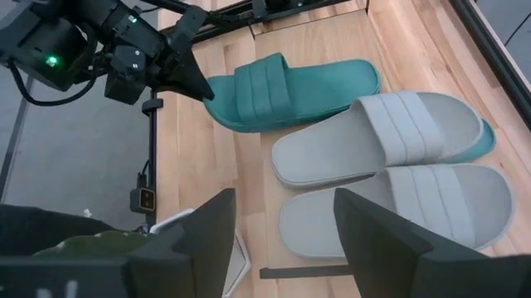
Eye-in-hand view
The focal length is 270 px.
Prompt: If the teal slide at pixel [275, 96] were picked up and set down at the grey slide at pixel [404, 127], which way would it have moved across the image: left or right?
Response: right

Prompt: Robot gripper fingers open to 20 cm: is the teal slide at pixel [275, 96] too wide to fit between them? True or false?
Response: false

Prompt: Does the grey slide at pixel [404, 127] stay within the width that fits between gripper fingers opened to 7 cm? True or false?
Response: false

